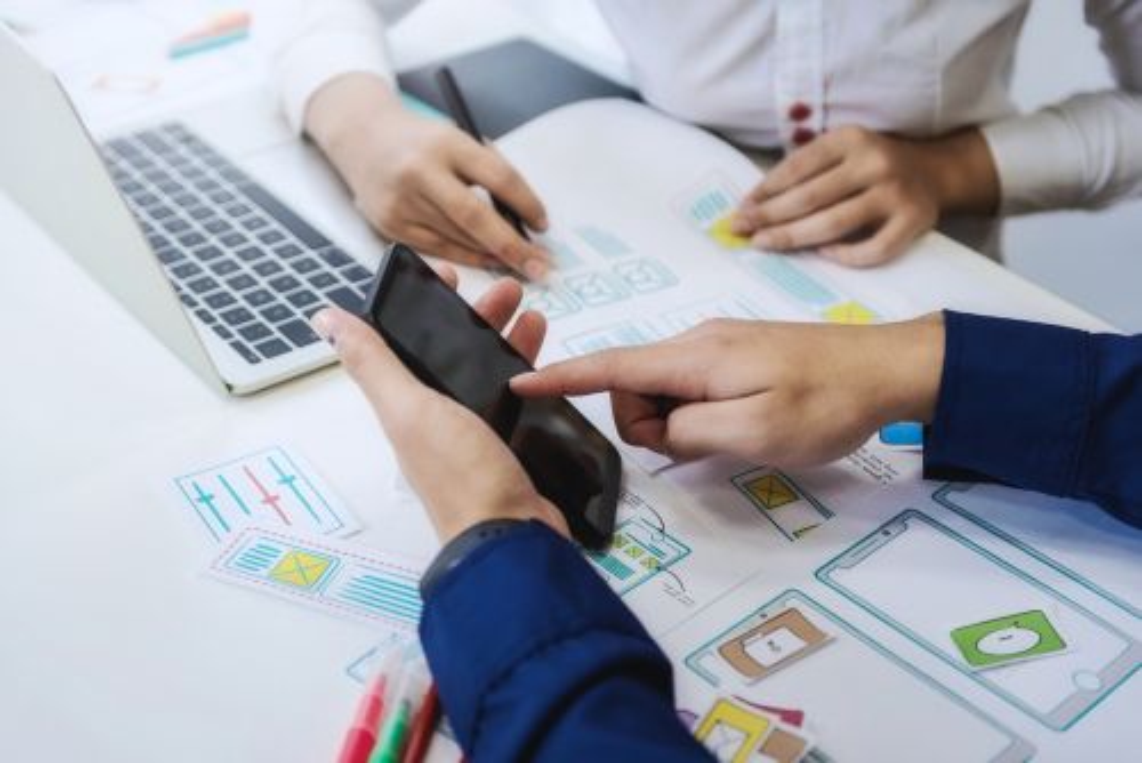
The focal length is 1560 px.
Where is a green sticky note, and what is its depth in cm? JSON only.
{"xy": [1008, 640], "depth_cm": 71.7}
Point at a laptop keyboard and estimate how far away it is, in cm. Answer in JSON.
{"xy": [231, 243], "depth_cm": 97.6}
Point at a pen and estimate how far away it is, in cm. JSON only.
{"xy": [473, 133], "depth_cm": 106.6}
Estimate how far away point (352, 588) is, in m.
0.747
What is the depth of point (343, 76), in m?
1.097
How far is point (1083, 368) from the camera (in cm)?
77.7
